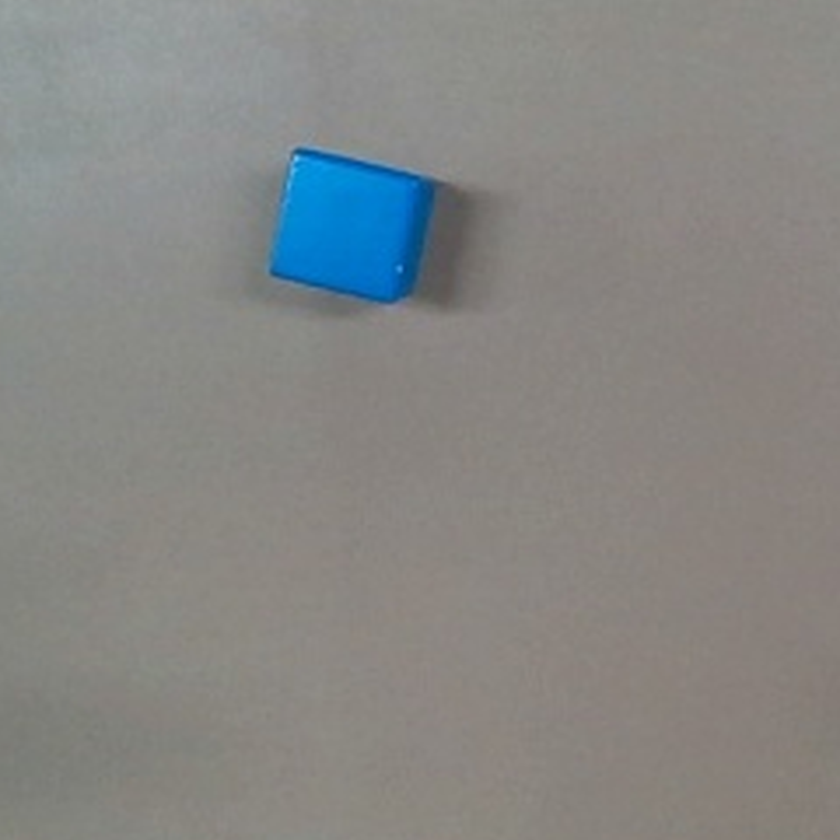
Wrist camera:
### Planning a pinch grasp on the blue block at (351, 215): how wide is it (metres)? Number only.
0.054

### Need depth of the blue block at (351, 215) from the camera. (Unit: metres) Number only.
0.509

